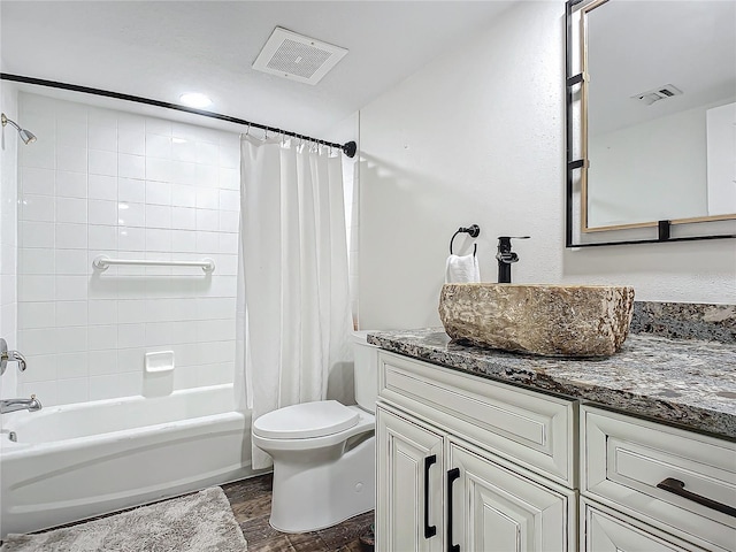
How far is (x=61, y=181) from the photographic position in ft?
8.05

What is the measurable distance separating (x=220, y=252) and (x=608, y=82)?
8.23 ft

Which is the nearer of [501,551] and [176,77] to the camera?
[501,551]

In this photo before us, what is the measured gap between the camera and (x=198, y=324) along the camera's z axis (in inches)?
113

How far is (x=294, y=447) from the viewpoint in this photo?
5.76 ft

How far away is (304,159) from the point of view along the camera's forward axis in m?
2.44

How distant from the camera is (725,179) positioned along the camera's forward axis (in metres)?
1.05

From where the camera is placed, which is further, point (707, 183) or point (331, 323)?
point (331, 323)

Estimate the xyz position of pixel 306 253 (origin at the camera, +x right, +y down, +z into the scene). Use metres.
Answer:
(-0.36, -0.13, 2.41)

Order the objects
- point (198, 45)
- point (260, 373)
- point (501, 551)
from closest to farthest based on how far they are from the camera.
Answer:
point (501, 551)
point (198, 45)
point (260, 373)

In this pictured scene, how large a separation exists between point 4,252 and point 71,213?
0.50m

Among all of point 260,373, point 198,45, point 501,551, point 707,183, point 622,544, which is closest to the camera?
point 622,544

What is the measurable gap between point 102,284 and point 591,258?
105 inches

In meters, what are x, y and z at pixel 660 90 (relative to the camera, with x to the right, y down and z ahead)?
(0.85, -0.54, 1.20)

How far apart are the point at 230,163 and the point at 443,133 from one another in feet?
5.71

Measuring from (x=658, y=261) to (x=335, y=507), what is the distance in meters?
1.64

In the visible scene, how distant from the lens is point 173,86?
2.25 metres

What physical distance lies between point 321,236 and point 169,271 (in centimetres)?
111

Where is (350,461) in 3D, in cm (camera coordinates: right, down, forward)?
(-8, 88, 197)

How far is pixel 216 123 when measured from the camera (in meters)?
2.84

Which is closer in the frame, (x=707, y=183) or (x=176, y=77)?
(x=707, y=183)

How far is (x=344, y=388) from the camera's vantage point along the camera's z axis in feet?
8.52

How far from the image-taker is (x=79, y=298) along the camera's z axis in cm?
249
